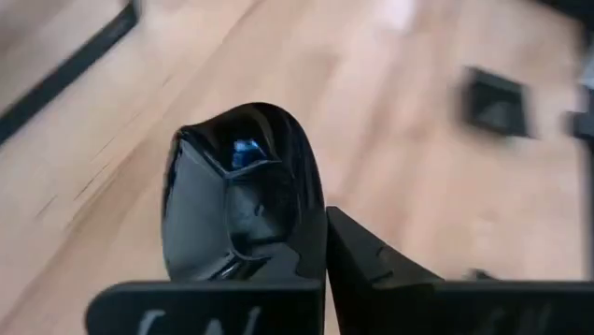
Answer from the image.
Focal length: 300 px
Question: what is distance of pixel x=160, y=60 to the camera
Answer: 227 mm.

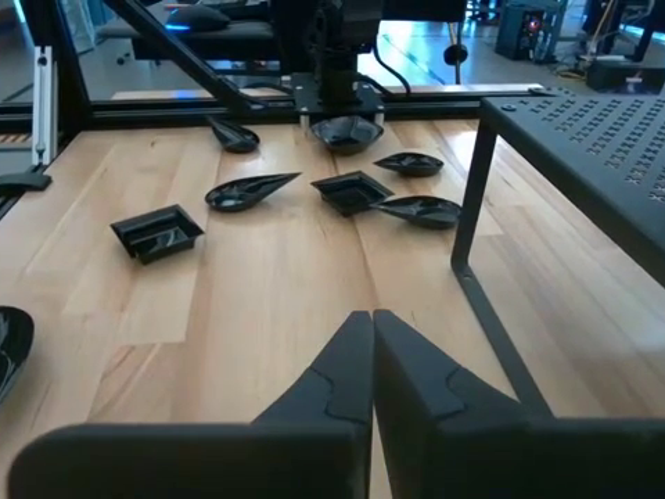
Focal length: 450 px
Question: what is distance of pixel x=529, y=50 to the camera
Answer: 4106 mm.

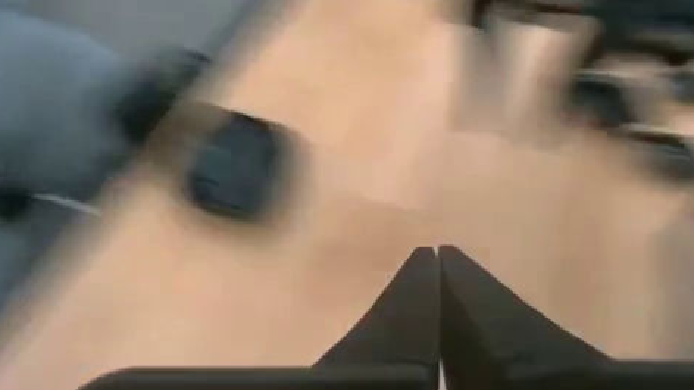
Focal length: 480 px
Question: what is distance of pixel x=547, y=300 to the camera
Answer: 317 mm.

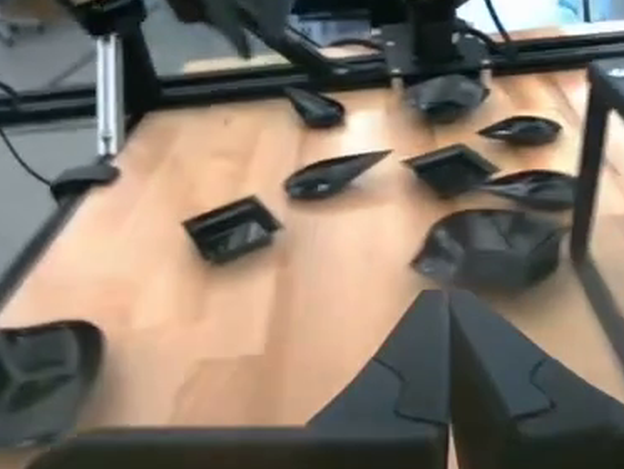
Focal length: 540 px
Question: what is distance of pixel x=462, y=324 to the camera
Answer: 85 mm.

